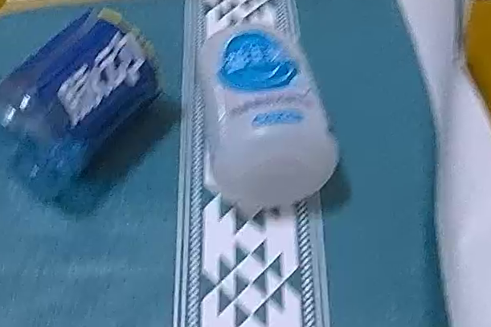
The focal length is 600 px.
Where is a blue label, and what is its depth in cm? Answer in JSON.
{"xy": [254, 61], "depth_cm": 27.0}
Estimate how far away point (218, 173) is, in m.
0.274
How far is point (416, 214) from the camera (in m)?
0.284
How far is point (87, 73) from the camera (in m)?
0.285
